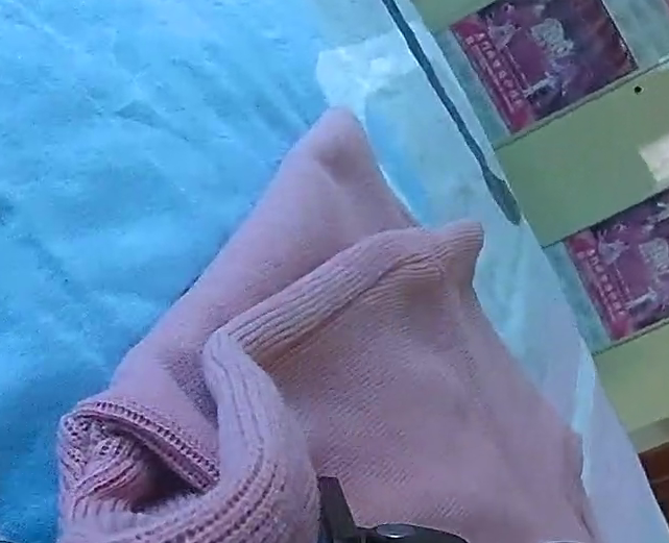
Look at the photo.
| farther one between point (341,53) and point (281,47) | Point (341,53) |
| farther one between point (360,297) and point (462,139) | Point (462,139) |
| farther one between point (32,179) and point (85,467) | Point (32,179) |
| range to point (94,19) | 14.8 cm |
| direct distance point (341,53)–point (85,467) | 21.4 cm |
